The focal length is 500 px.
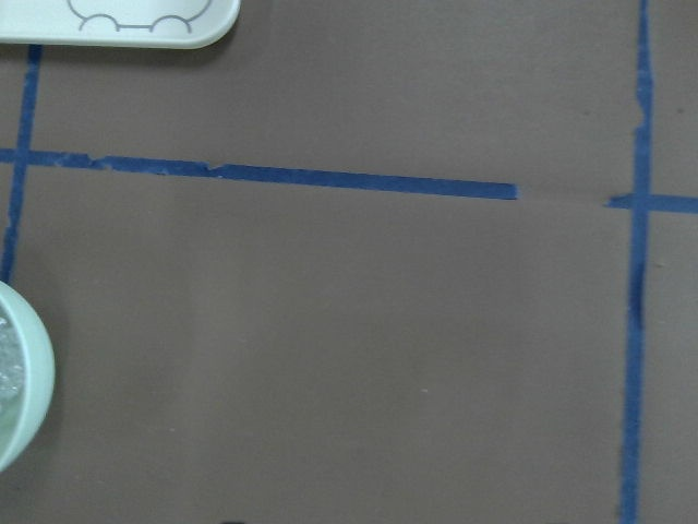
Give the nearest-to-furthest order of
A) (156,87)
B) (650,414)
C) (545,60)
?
(650,414)
(545,60)
(156,87)

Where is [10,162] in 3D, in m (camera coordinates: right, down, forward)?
(-0.230, -0.066, 0.340)

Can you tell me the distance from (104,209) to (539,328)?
286mm

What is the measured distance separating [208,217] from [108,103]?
0.346 feet

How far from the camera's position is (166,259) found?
12.80 inches

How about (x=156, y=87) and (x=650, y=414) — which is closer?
(x=650, y=414)

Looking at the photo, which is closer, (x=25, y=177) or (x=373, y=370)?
(x=373, y=370)

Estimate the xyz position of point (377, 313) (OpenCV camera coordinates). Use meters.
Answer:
(0.017, 0.033, 0.311)

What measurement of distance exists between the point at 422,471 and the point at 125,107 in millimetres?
300

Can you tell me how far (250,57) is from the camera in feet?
1.08

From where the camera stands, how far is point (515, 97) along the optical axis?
12.33 inches

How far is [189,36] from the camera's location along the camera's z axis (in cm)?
32.7

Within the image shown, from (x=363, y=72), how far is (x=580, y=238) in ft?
0.56

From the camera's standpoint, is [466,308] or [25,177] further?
[25,177]

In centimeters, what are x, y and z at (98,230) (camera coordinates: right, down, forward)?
(-16.5, -1.9, 33.0)

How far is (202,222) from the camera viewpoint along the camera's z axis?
1.067ft

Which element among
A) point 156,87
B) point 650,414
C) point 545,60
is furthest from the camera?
point 156,87

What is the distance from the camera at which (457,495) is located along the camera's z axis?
298mm

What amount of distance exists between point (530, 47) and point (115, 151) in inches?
10.86

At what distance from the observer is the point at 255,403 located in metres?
0.31

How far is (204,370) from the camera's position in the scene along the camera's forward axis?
31.8 cm

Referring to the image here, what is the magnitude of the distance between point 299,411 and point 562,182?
213 mm

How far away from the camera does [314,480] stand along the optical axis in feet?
1.00
